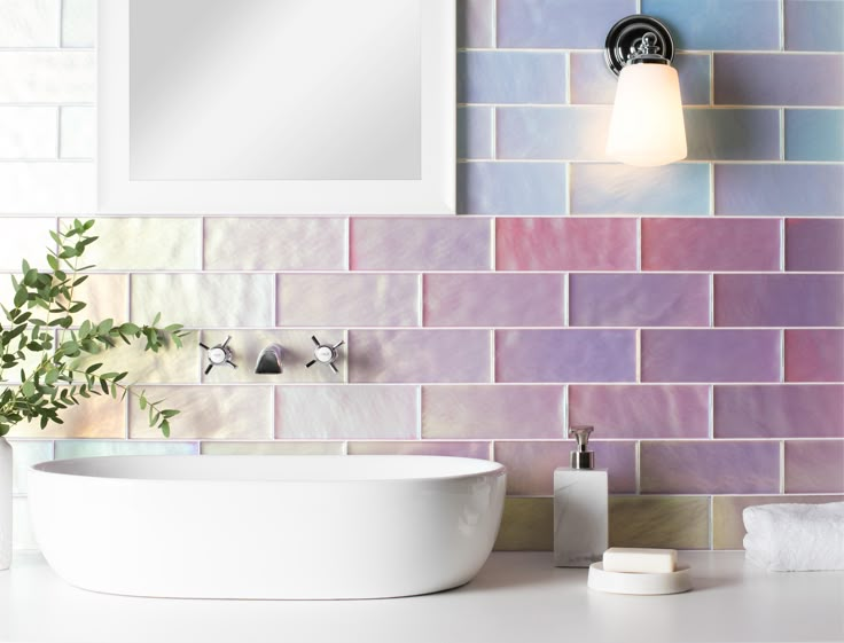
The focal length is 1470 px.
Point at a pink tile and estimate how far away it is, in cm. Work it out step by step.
Position in the image: (420, 355)
Opposite edges: (349, 354), (490, 355)
Size in pixels = √((490 - 349)² + (355 - 354)²) = 141 px
Real size ≈ 20.6 cm
Depth = focal length × real size / size in pixels = 1470 × 20.6 / 141 = 214.8 cm
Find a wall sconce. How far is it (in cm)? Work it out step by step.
Position in the image: (645, 94)
Opposite edges: (637, 15), (650, 165)
Size in pixels = √((650 - 637)² + (165 - 15)²) = 151 px
Real size ≈ 21.3 cm
Depth = focal length × real size / size in pixels = 1470 × 21.3 / 151 = 207.4 cm
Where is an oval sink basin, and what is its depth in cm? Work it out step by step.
Position in the image: (266, 524)
Opposite edges: (36, 524), (497, 524)
Size in pixels = 497 - 36 = 461 px
Real size ≈ 55.2 cm
Depth = focal length × real size / size in pixels = 1470 × 55.2 / 461 = 176.0 cm
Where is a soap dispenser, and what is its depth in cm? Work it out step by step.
Position in the image: (580, 507)
Opposite edges: (578, 566), (583, 426)
Size in pixels = √((583 - 578)² + (566 - 426)²) = 140 px
Real size ≈ 19.0 cm
Depth = focal length × real size / size in pixels = 1470 × 19.0 / 140 = 199.5 cm
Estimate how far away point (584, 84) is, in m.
2.172
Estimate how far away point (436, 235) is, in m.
2.159
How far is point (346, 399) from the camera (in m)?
2.147
